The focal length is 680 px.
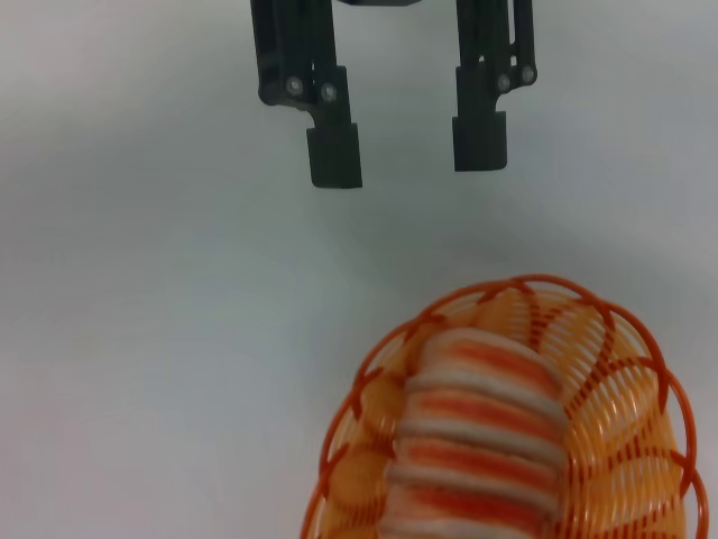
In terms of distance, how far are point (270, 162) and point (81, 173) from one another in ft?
0.26

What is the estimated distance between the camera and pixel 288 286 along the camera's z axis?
0.937 feet

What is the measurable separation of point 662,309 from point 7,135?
294 mm

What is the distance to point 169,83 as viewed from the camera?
0.31 meters

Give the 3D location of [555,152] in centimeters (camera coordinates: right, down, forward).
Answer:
(9.0, -5.7, 32.5)

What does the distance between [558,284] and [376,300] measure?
8.1cm

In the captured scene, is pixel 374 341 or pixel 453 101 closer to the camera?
pixel 374 341

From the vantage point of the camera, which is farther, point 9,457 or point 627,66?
point 627,66

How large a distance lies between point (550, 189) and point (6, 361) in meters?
0.24

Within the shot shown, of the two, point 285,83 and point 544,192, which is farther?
point 544,192

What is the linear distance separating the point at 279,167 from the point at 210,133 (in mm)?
35

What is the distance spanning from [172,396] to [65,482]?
0.154 feet

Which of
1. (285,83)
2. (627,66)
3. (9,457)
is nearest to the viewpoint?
(285,83)

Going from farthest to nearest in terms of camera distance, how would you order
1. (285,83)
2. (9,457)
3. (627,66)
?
(627,66)
(9,457)
(285,83)

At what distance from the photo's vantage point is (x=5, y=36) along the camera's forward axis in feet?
1.01

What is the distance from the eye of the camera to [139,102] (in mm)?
306

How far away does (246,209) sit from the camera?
295 mm

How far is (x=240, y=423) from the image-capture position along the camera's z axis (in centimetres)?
26.5

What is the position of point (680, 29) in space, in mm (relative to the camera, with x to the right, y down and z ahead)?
(165, -127, 361)

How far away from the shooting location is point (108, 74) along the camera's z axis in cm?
30.9

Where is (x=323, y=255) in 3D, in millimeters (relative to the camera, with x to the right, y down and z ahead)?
(-18, -7, 293)

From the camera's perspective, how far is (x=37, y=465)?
0.25 metres

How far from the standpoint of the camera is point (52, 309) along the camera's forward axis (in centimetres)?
27.1
